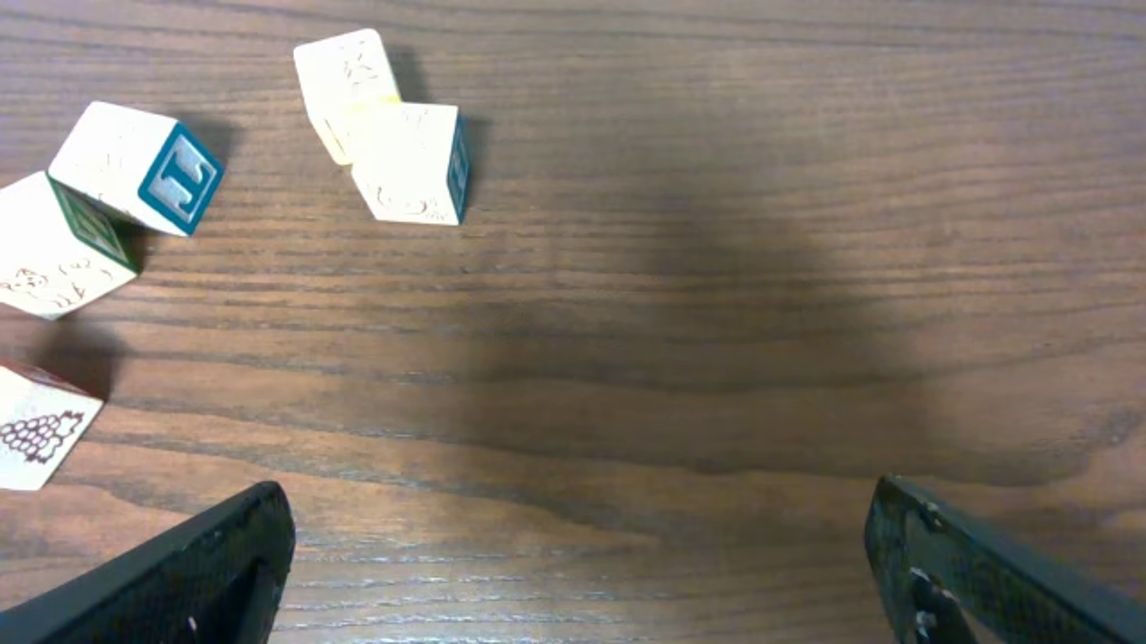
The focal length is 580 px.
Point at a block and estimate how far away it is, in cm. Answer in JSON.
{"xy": [133, 160], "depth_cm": 18.1}
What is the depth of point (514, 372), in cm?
19.3
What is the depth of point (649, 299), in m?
0.203
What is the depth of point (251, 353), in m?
0.192
